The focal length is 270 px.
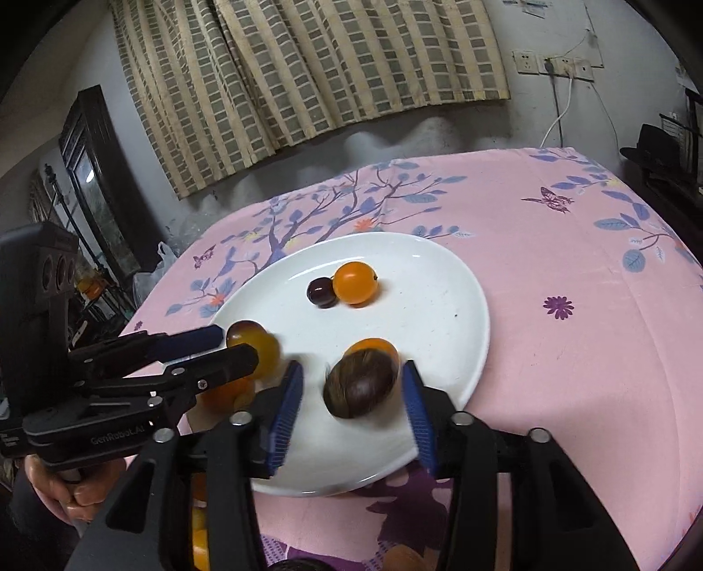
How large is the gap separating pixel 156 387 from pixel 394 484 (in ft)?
0.445

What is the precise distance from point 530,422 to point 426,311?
11.9cm

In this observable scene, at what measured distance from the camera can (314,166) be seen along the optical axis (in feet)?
3.109

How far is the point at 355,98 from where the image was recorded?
0.694m

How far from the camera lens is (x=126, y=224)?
1.075 meters

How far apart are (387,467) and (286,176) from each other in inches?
43.01

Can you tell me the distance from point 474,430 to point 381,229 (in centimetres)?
29.1

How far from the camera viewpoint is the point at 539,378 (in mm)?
139

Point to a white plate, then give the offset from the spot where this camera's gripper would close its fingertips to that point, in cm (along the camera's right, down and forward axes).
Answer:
[440,308], offset (6.8, -2.9, 8.0)

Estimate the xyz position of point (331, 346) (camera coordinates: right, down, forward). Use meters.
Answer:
(-0.018, 0.040, 0.222)

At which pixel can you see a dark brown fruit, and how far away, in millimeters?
[360,382], 129 millimeters

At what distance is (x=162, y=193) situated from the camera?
45.21 inches

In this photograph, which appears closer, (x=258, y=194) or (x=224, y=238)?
(x=224, y=238)

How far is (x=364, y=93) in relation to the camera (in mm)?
657

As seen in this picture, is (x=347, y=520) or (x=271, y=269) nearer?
(x=347, y=520)

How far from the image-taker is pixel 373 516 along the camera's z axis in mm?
117

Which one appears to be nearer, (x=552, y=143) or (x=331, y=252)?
(x=331, y=252)

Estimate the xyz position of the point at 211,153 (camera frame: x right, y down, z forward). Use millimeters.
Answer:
(-598, -618, 910)

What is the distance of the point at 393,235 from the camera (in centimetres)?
26.6

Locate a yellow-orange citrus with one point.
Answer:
(259, 352)
